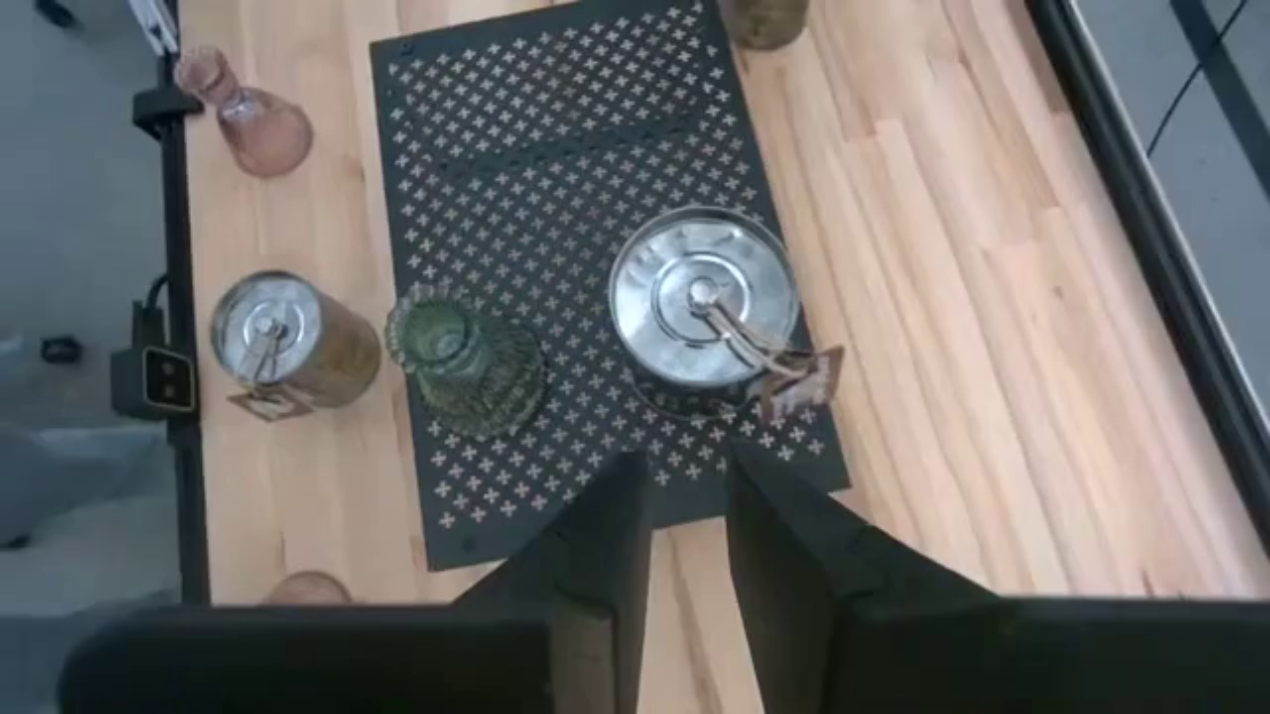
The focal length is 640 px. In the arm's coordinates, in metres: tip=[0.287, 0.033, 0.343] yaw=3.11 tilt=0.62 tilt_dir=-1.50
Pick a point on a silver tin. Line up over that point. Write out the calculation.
Silver tin: at (292, 344)
Spot straight below the gripper: (680, 510)
Offset right in the image ≈ -0.245 m
Offset up in the image ≈ 0.104 m
Image right, in the arm's axes = (cos(yaw), sin(yaw)) = (cos(3.11), sin(3.11)) = (-1.000, 0.032)
Image up, in the arm's axes = (-sin(yaw), cos(yaw)) = (-0.032, -1.000)
Move = offset right × image right + offset up × image up = -0.245 × (-1.000, 0.032) + 0.104 × (-0.032, -1.000) = (0.242, -0.112) m
Target = tip + move = (0.287, 0.033) + (0.242, -0.112) = (0.529, -0.079) m
Distance to move = √(0.242² + (-0.112)²) = 0.267 m
Lined up already (within 0.02 m)? 0.267 ≥ 0.02, so no
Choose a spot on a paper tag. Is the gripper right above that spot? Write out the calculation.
Paper tag: at (790, 393)
Spot straight below the gripper: (680, 510)
Offset right in the image ≈ 0.045 m
Offset up in the image ≈ 0.044 m
Image right, in the arm's axes = (cos(yaw), sin(yaw)) = (cos(3.11), sin(3.11)) = (-1.000, 0.032)
Image up, in the arm's axes = (-sin(yaw), cos(yaw)) = (-0.032, -1.000)
Move = offset right × image right + offset up × image up = 0.045 × (-1.000, 0.032) + 0.044 × (-0.032, -1.000) = (-0.046, -0.043) m
Target = tip + move = (0.287, 0.033) + (-0.046, -0.043) = (0.241, -0.010) m
Distance to move = √((-0.046)² + (-0.043)²) = 0.063 m
Lined up (within 0.02 m)? 0.063 ≥ 0.02, so no
